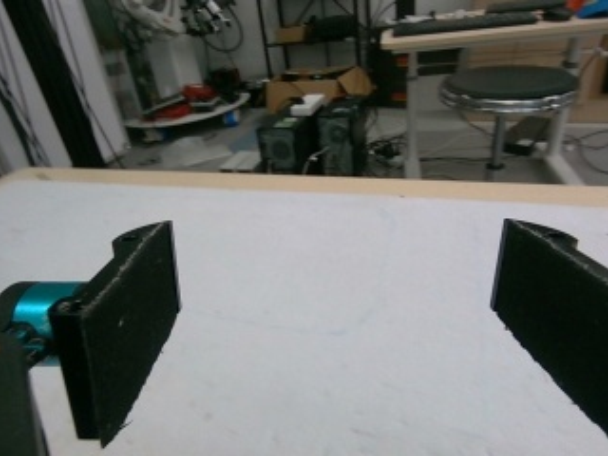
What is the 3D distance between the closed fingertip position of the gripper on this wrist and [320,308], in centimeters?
19.9

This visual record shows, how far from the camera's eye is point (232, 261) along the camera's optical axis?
36.9 cm

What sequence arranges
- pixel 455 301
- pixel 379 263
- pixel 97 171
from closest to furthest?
pixel 455 301 < pixel 379 263 < pixel 97 171

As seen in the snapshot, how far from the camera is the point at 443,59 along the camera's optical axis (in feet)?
7.963

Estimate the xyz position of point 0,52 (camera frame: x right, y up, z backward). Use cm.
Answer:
(-94.4, 54.8, -124.9)

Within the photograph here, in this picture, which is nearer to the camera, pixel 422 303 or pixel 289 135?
pixel 422 303

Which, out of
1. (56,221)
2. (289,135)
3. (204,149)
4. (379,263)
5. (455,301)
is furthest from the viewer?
(204,149)

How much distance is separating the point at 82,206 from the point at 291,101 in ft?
4.735

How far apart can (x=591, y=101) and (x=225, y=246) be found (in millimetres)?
2546

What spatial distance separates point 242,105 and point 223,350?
10.762 ft

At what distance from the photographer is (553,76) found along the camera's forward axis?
40.40 inches

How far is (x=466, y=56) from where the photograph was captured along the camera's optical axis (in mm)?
2325

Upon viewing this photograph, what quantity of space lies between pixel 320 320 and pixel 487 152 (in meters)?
2.055

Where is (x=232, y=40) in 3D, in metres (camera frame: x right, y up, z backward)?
(-0.583, 1.529, -3.347)

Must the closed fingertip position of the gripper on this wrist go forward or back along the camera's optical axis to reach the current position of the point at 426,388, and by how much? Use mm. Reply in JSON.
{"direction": "forward", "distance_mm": 126}

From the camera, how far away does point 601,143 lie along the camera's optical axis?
205.6 cm

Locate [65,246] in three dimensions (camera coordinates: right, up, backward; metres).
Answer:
(-0.252, -0.019, -0.428)

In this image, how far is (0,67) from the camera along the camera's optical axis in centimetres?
125.6

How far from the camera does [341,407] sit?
0.234 metres

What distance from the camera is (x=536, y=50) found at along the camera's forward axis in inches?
84.66

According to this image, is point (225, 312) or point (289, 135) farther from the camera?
point (289, 135)

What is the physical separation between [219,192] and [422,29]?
3.902 feet

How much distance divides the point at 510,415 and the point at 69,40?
8.026ft

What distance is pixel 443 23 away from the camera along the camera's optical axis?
54.83 inches

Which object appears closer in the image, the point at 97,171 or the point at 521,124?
the point at 97,171

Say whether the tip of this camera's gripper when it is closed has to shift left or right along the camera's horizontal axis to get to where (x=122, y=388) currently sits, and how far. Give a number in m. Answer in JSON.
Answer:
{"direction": "left", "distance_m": 0.038}

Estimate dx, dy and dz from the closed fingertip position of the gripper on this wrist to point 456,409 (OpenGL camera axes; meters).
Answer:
(0.077, -0.092, -0.114)
